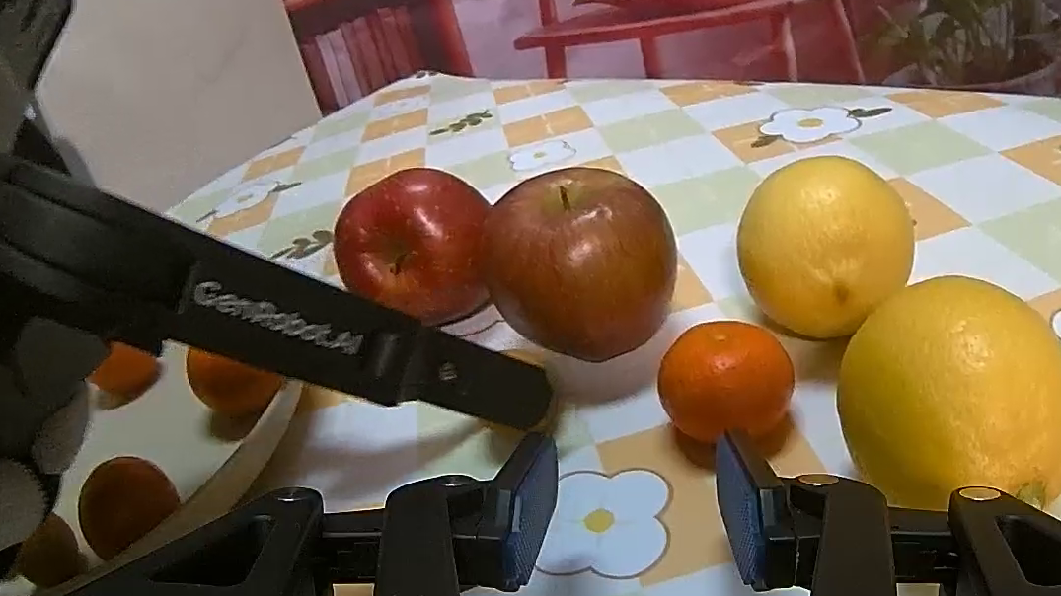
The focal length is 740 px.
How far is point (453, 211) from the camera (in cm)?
26.2
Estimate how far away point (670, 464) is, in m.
0.201
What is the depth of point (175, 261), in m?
0.103
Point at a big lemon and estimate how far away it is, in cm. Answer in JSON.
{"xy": [957, 384], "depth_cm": 13.5}
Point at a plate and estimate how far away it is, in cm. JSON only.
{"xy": [189, 432], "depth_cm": 24.6}
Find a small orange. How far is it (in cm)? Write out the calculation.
Position in the image: (727, 375)
Edges: (659, 389), (794, 371)
Size in pixels = sqrt((794 - 659)^2 + (389 - 371)^2) = 136 px
Actual size: about 3.7 cm
Depth = focal length * actual size / size in pixels = 740 * 3.7 / 136 = 20.1 cm
